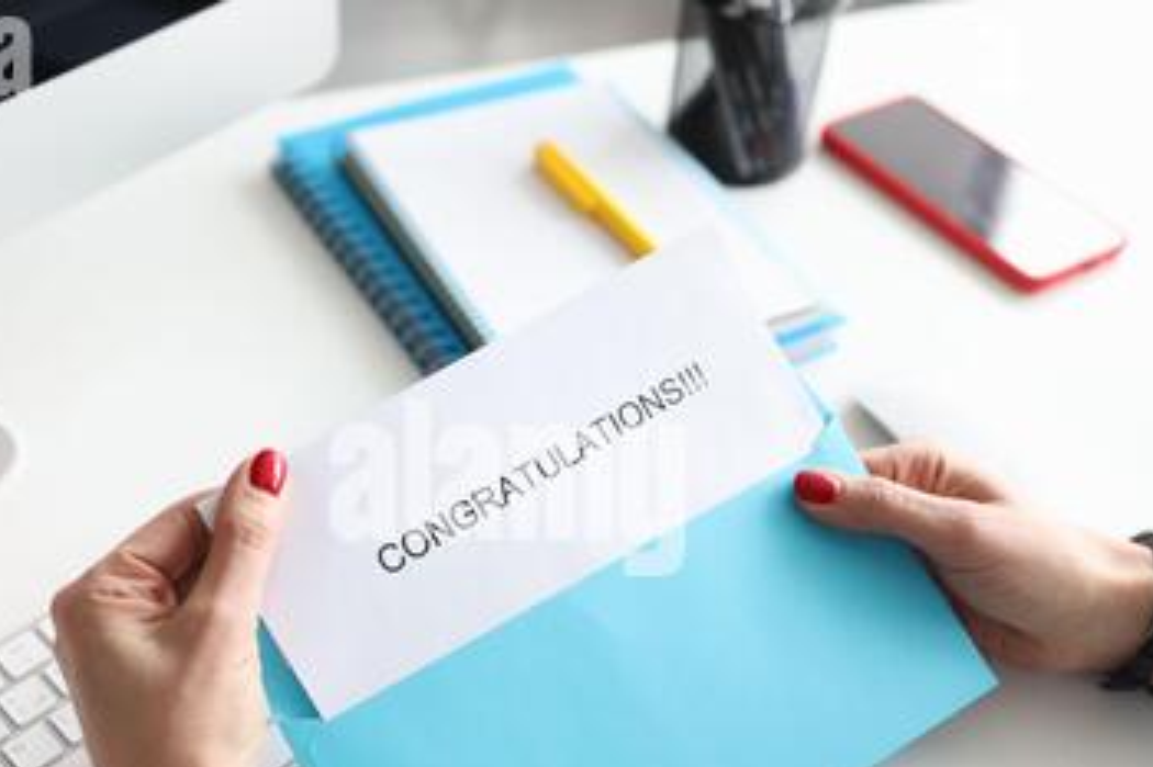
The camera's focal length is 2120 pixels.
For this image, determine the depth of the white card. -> Looking through the camera, the white card is about 69.7 centimeters away.
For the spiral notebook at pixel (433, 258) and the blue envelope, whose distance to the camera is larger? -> Out of the spiral notebook at pixel (433, 258) and the blue envelope, the one further from the camera is the spiral notebook.
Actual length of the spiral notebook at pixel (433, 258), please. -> The real-world length of the spiral notebook at pixel (433, 258) comes to approximately 23.8 centimeters.
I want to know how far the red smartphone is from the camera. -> The depth of the red smartphone is 91.5 centimeters.
